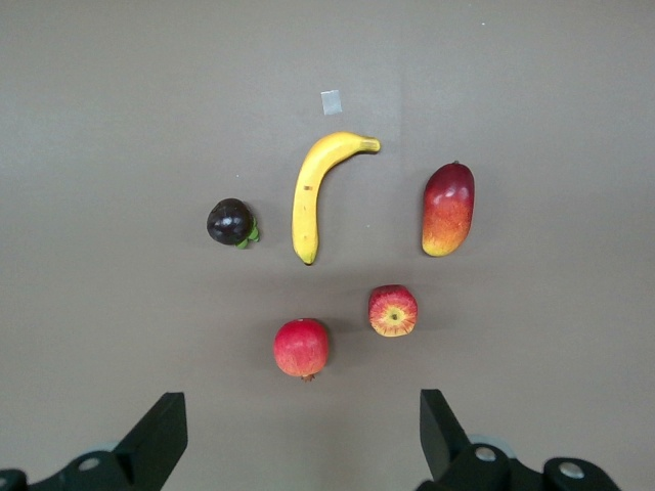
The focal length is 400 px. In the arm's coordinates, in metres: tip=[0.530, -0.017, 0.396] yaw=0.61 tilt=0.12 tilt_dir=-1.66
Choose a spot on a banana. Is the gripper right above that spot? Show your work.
Banana: at (340, 145)
Where the gripper would land: (345, 242)
Error right in the picture ≈ -0.003 m
Error up in the picture ≈ 0.130 m
Picture right, in the arm's axes = (cos(yaw), sin(yaw)) = (cos(0.61), sin(0.61)) = (0.820, 0.573)
Picture up, in the arm's axes = (-sin(yaw), cos(yaw)) = (-0.573, 0.820)
Move = error right · picture right + error up · picture up = -0.003 · (0.820, 0.573) + 0.130 · (-0.573, 0.820) = (-0.077, 0.105) m
Target = tip + move = (0.530, -0.017) + (-0.077, 0.105) = (0.453, 0.088) m
Length of the move = √((-0.077)² + 0.105²) = 0.130 m
Lined up (within 0.02 m)? 0.130 ≥ 0.02, so no
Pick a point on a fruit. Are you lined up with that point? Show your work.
Fruit: at (448, 193)
Where the gripper would land: (345, 242)
Error right in the picture ≈ 0.129 m
Error up in the picture ≈ 0.068 m
Picture right, in the arm's axes = (cos(yaw), sin(yaw)) = (cos(0.61), sin(0.61)) = (0.820, 0.573)
Picture up, in the arm's axes = (-sin(yaw), cos(yaw)) = (-0.573, 0.820)
Move = error right · picture right + error up · picture up = 0.129 · (0.820, 0.573) + 0.068 · (-0.573, 0.820) = (0.067, 0.130) m
Target = tip + move = (0.530, -0.017) + (0.067, 0.130) = (0.597, 0.113) m
Length of the move = √(0.067² + 0.130²) = 0.146 m
Lined up (within 0.02 m)? 0.146 ≥ 0.02, so no
